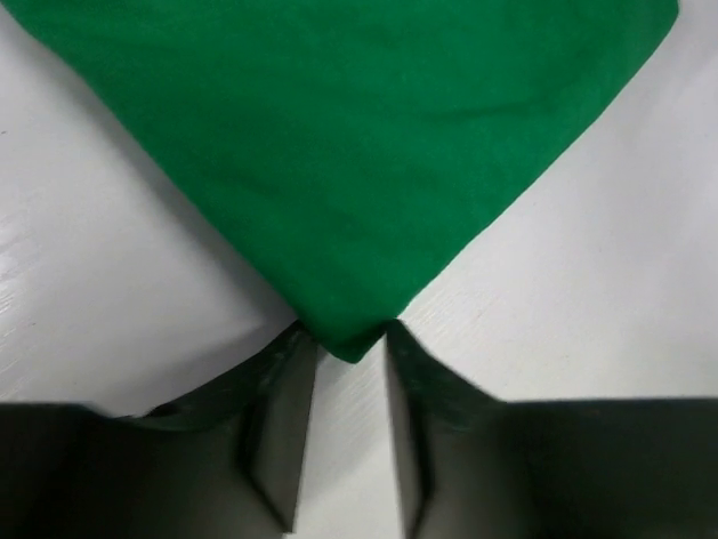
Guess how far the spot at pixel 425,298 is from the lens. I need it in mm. Around 177 millimeters.
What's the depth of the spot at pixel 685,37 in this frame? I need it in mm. Around 267 millimeters.
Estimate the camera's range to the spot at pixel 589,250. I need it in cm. Around 23.6 centimeters.
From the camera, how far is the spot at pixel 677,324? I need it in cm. Around 30.8 centimeters.
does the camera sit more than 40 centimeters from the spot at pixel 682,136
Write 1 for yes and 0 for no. 0
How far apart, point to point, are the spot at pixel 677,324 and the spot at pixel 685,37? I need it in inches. Around 7.3 inches.
